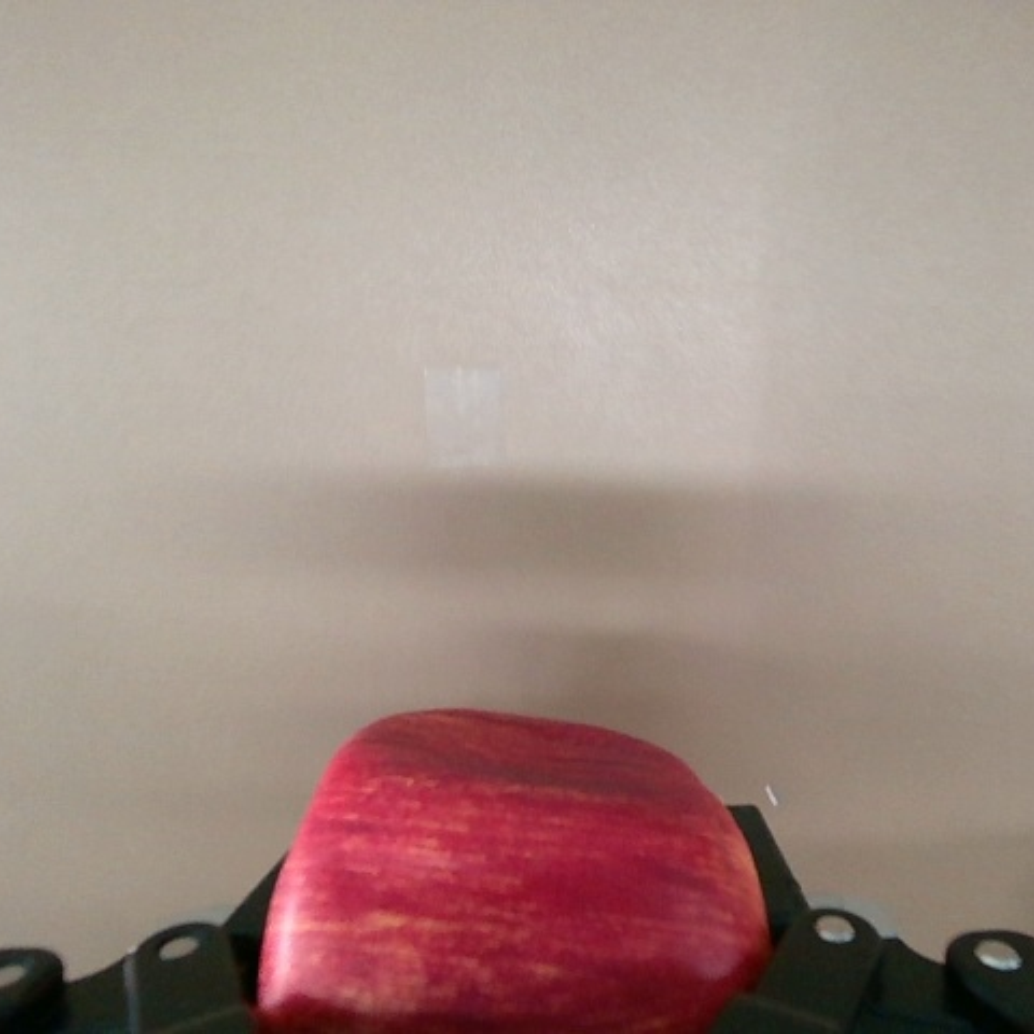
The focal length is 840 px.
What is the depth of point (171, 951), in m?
0.11
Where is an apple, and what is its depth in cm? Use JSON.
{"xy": [496, 873], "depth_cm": 9.8}
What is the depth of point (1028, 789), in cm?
27.8
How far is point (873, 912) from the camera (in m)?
0.28
